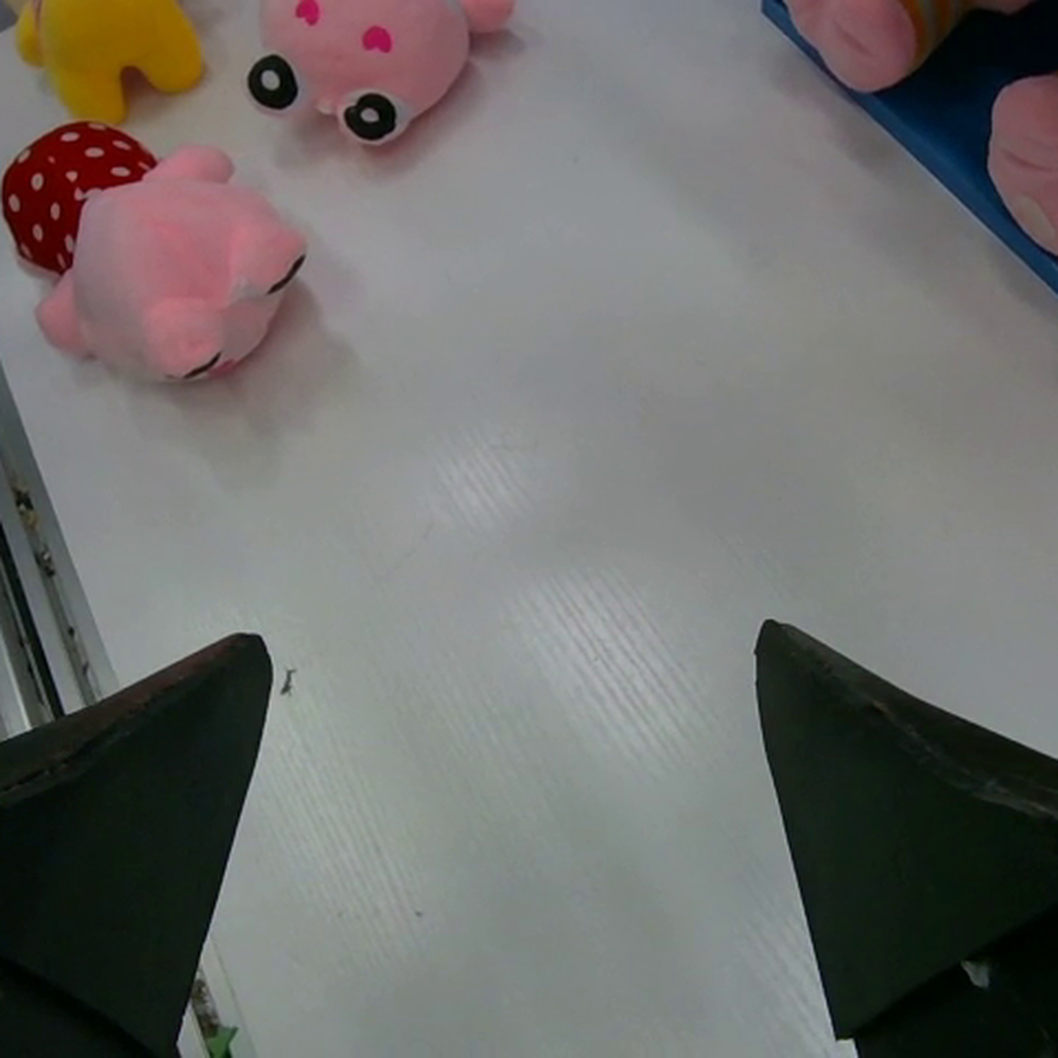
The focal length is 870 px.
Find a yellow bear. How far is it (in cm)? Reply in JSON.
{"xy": [87, 42], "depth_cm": 51.5}
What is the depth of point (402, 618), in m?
0.389
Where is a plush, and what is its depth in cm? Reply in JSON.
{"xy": [371, 65], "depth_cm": 46.9}
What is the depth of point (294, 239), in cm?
40.7
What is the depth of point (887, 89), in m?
0.453
